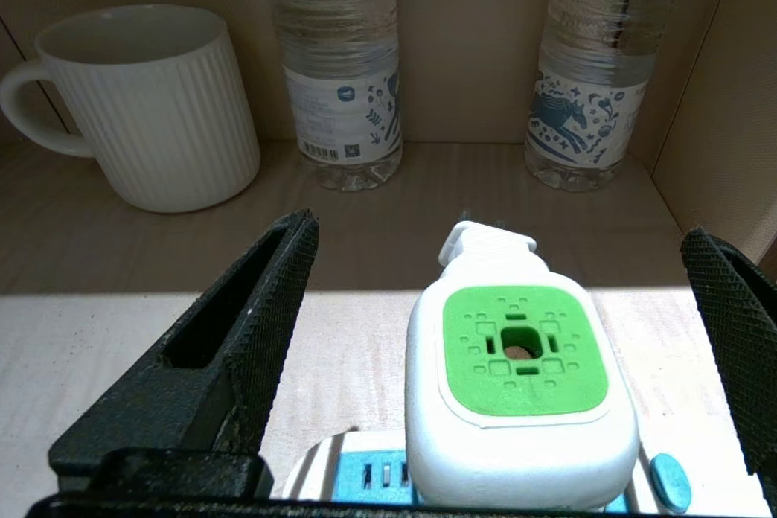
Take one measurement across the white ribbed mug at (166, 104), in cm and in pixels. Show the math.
Physical size ≈ 13.6 cm
Opposite edges: (30, 140), (243, 85)
Size in pixels = sqrt((243 - 30)^2 + (140 - 85)^2) = 220 px
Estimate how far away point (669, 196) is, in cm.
34.2
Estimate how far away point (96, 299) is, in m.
0.26
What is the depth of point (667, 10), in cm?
27.0
